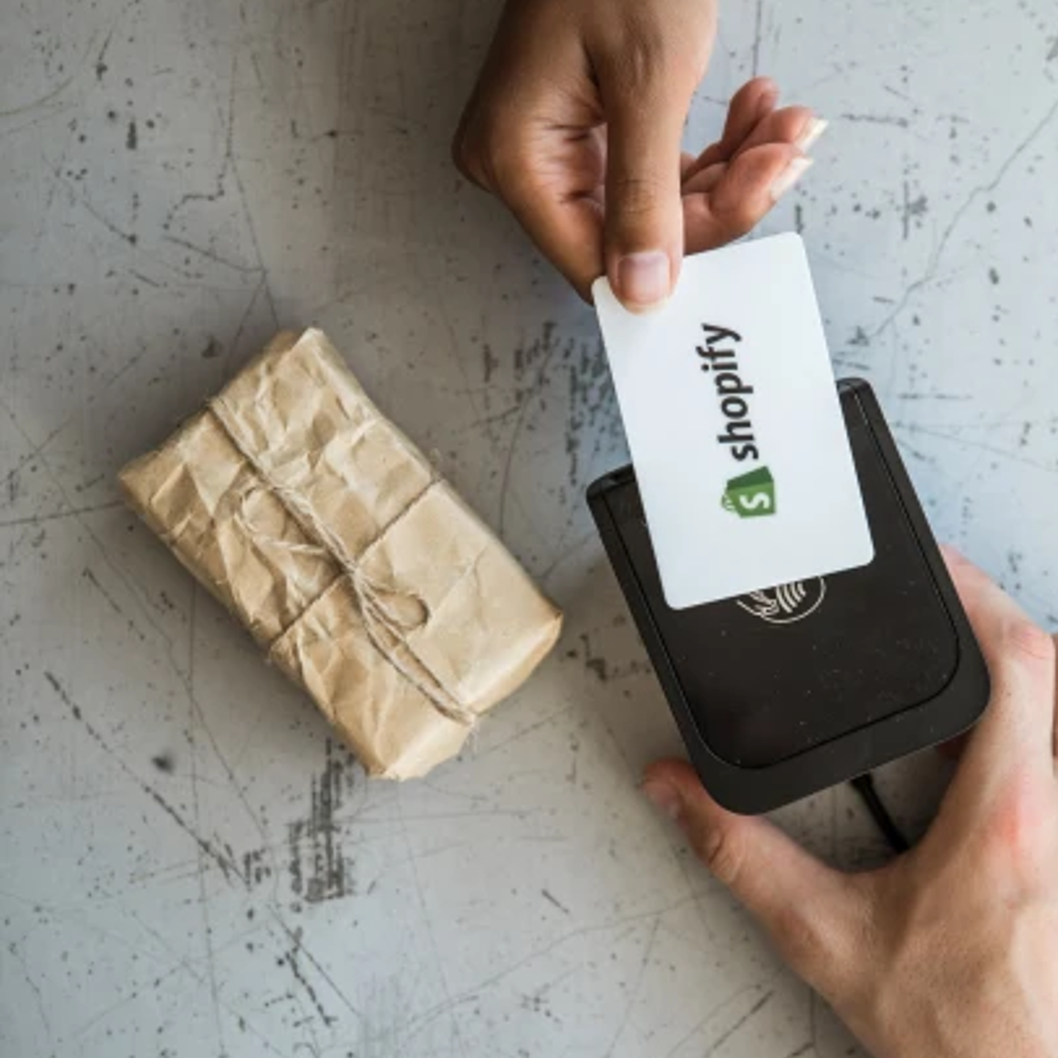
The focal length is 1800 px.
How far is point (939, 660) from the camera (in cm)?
47.4
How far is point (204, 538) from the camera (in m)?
0.474
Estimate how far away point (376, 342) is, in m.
0.512
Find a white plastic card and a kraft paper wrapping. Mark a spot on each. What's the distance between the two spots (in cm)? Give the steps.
White plastic card: pixel (736, 426), depth: about 45.3 cm
Kraft paper wrapping: pixel (347, 556), depth: about 47.2 cm
Gap in the image plane: about 10.6 cm
Depth gap = 47.2 - 45.3 = 1.9 cm
Total distance = sqrt(gap in the image plane^2 + depth gap^2) = sqrt(10.6^2 + 1.9^2) = 10.8 cm
